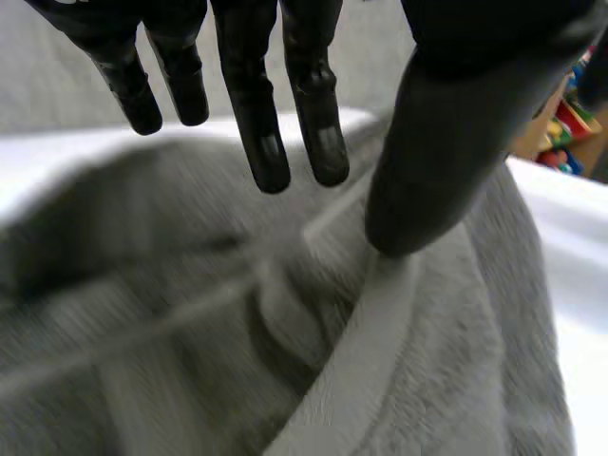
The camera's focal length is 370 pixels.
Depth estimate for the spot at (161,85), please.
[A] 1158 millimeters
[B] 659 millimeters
B
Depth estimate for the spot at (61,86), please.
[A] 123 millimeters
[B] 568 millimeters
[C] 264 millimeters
B
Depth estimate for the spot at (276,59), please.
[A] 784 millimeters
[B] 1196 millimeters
A
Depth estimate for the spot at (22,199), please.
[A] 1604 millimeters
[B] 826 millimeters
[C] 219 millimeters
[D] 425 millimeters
D
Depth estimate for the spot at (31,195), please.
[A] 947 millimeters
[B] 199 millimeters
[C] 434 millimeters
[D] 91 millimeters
C
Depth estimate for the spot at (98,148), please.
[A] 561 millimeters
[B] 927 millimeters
A
